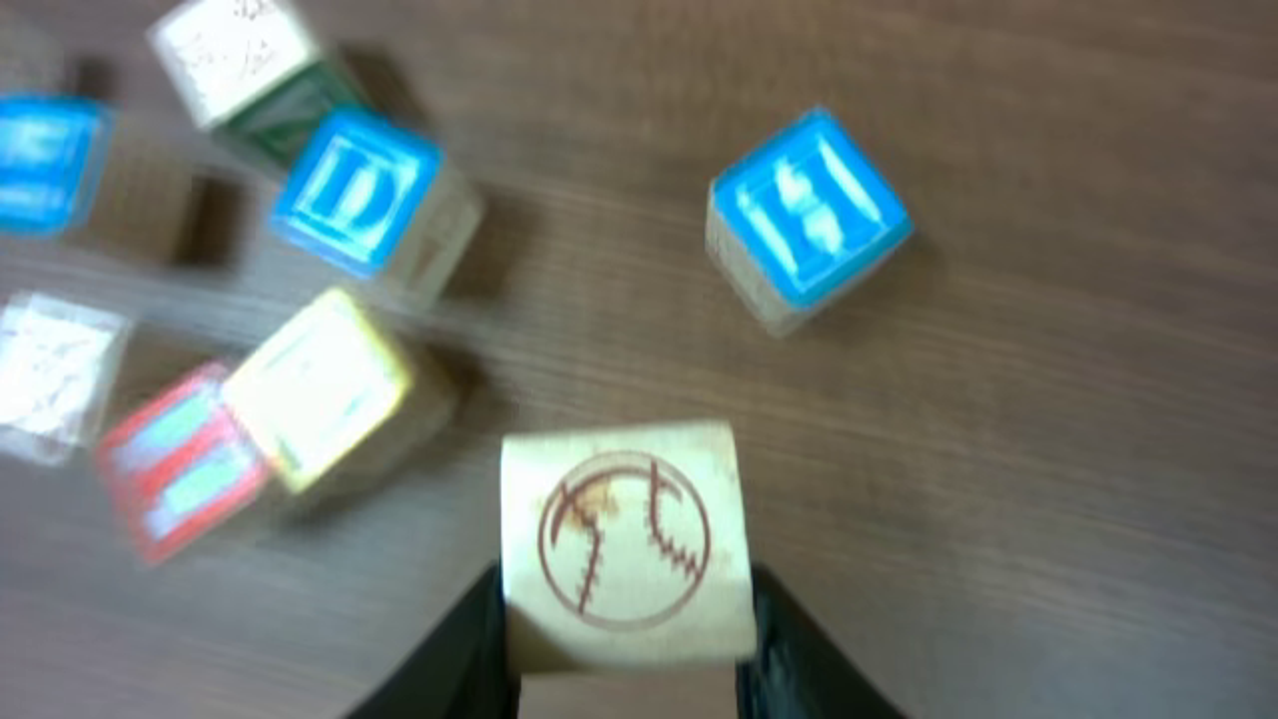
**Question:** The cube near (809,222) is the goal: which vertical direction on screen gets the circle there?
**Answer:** up

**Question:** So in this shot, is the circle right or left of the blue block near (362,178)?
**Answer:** right

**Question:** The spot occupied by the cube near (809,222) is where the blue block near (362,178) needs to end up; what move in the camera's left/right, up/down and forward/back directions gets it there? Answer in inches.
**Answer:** right by 3.7; down by 0.4; back by 0.3

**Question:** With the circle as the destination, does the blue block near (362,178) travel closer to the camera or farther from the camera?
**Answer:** closer

